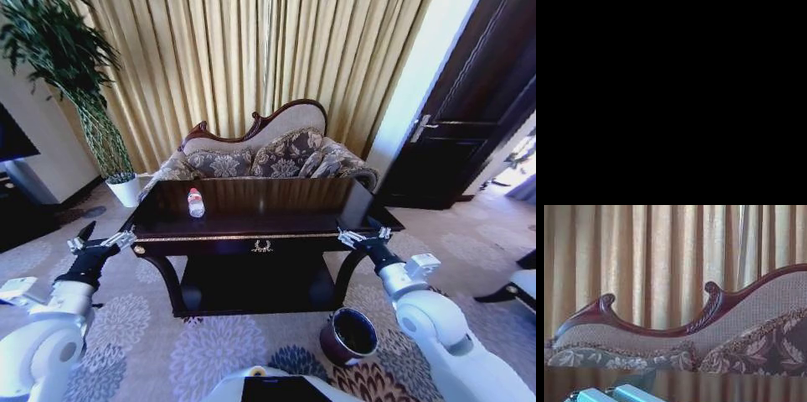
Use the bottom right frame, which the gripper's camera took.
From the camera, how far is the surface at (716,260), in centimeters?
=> 239.7 centimeters.
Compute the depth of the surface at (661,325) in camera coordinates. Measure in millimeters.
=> 2522 millimeters.
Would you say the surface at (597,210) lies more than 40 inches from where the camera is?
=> Yes.
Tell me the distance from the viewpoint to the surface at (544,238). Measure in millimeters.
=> 2652 millimeters.
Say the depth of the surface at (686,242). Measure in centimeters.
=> 245.6 centimeters.
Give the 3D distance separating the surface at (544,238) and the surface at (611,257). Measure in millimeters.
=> 497 millimeters.
